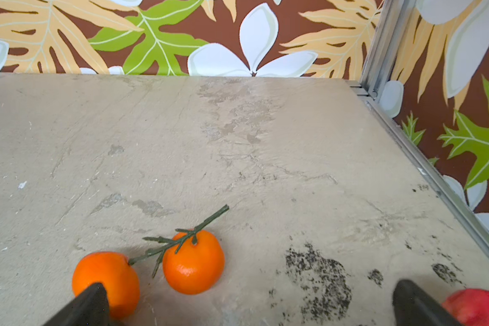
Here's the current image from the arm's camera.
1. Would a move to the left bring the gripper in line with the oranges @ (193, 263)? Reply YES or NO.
YES
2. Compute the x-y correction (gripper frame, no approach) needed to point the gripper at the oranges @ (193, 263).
left: 3.5 cm, down: 7.0 cm
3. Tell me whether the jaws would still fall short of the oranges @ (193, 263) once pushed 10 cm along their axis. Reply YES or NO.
NO
